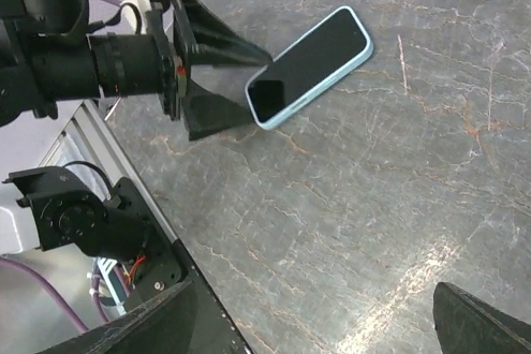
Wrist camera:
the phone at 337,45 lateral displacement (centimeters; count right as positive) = +2.3
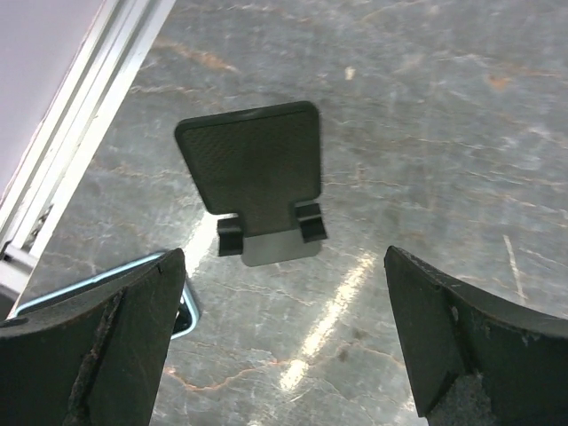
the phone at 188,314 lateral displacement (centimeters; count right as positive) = -8.6
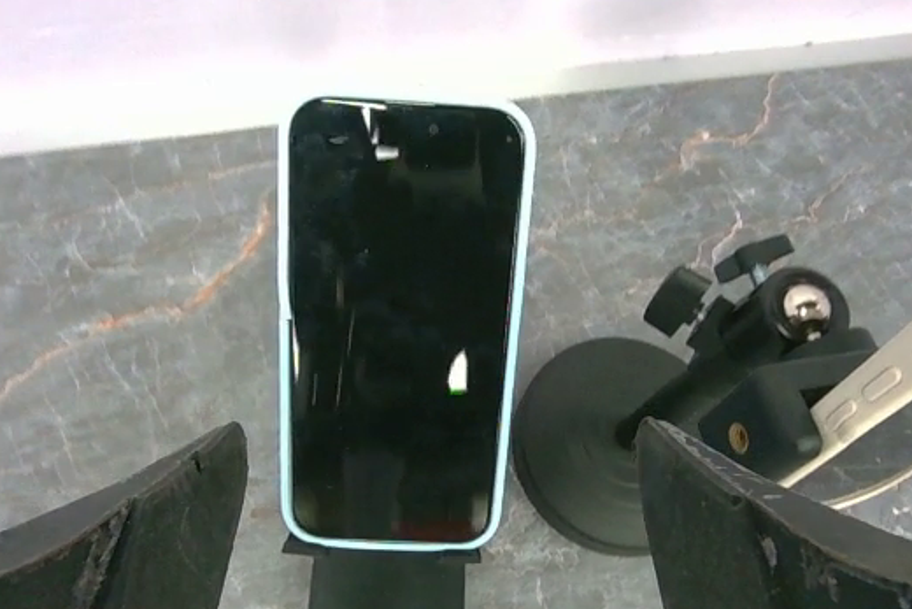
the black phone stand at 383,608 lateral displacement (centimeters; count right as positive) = -2.9
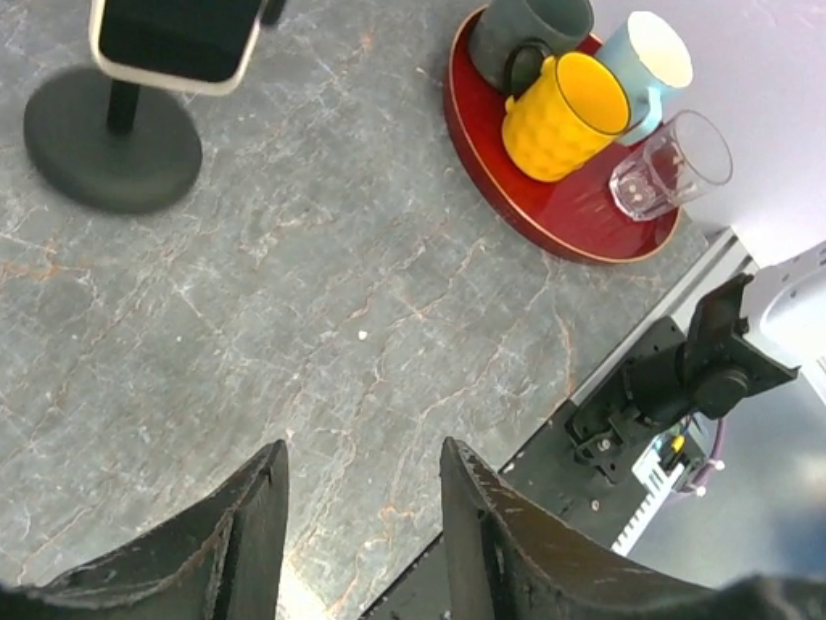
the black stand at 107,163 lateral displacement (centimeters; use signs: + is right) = -17.0
